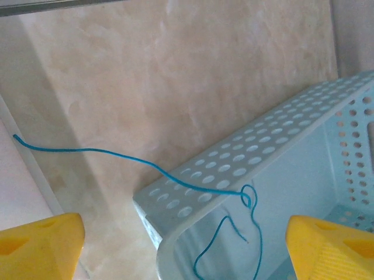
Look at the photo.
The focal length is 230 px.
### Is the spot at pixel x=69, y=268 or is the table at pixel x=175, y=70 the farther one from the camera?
the table at pixel x=175, y=70

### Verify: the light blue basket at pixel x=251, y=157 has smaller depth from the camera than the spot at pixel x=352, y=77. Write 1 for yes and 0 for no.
1

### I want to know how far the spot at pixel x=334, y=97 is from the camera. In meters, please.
0.200 meters

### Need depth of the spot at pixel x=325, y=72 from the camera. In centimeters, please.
30.6 centimeters

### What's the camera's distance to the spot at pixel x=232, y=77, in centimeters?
22.9 centimeters

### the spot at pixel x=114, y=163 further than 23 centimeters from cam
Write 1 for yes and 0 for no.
0

